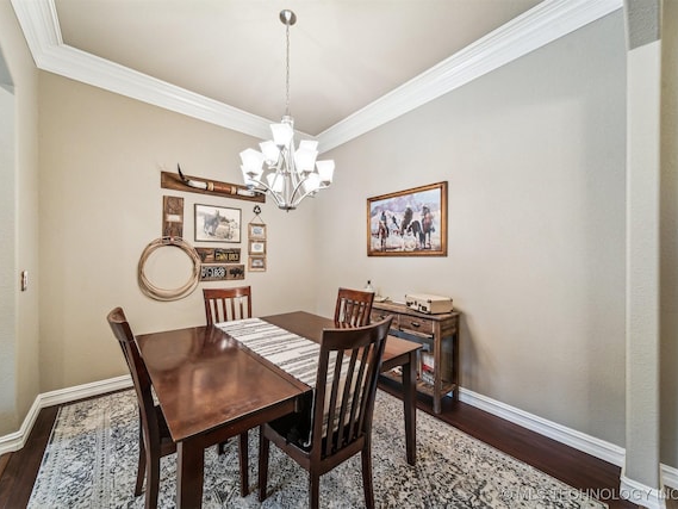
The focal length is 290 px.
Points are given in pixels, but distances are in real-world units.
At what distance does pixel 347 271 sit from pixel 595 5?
2.88 meters

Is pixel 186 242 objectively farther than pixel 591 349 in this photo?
Yes

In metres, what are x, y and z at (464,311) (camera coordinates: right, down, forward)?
(1.05, 0.48, 2.43)

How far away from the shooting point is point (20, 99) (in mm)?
1854

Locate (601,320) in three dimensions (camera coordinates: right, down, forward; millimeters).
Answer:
(1615, 405, 1775)

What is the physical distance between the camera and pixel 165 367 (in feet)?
4.61

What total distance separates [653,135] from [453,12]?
141 centimetres

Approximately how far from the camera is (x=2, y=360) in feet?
5.79

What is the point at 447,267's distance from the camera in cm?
255

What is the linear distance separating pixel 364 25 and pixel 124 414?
11.2 ft

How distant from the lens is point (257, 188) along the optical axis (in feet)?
7.13

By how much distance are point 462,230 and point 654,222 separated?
115 cm

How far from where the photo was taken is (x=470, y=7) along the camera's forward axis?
1907mm

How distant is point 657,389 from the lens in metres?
1.40

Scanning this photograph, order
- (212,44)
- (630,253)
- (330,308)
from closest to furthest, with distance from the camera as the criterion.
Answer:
(630,253), (212,44), (330,308)

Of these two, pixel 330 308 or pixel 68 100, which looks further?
pixel 330 308

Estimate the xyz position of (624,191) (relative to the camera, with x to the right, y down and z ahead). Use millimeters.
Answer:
(1673, -369, 1687)

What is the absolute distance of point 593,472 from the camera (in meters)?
1.65

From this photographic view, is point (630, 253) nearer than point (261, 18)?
Yes

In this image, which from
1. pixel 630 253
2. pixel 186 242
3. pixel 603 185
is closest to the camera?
pixel 630 253

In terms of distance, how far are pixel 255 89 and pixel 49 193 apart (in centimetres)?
197

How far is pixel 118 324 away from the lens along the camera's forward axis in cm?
104

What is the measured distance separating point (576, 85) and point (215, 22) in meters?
2.48
